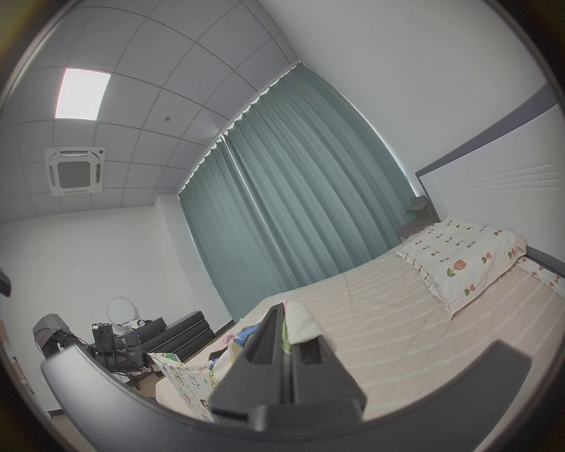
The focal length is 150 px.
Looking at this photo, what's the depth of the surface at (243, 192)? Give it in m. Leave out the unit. 2.073
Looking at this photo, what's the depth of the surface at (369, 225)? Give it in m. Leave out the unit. 1.431
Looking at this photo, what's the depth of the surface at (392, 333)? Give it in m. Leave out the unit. 0.396
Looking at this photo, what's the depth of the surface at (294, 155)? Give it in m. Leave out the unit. 1.687
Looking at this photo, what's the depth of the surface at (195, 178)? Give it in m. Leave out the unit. 2.590
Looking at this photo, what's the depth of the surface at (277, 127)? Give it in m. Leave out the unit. 1.734
